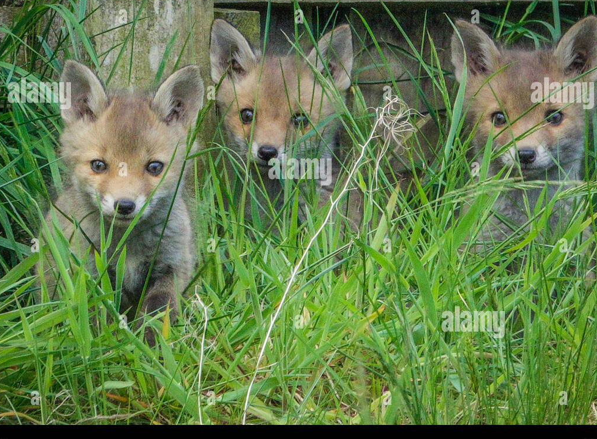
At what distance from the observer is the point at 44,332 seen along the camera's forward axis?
1790 mm

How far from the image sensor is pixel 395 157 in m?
2.51

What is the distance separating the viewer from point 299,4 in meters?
2.59

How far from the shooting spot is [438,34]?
101 inches

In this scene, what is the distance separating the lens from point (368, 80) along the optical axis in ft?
8.70

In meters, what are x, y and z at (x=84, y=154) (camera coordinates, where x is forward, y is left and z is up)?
(2.20, 0.68, 0.21)

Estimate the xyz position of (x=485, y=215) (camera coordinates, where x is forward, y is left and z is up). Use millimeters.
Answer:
(2015, -542, 11)

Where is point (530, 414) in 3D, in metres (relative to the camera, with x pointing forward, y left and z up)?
(1.58, -0.52, -0.44)

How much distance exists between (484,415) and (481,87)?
1.25 m

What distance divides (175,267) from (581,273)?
1.25 m

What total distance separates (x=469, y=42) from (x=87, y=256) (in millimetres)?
1501

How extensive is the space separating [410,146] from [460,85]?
287 millimetres

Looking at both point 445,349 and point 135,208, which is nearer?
point 445,349

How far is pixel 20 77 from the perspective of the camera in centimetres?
236

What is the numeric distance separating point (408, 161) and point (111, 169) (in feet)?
3.46

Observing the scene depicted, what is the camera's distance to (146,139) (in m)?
2.21

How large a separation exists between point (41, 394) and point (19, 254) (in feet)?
2.27

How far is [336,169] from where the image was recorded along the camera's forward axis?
9.05ft

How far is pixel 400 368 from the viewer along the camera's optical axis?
1.71 m
